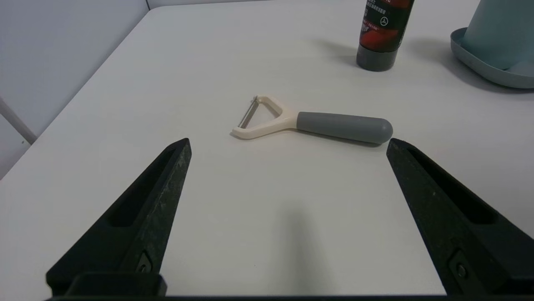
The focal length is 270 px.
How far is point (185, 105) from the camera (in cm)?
30.3
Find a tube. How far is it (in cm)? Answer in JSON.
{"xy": [385, 33], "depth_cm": 29.5}
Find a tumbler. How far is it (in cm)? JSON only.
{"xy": [500, 35], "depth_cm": 28.9}
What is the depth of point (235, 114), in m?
0.286
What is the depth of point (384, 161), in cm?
22.9
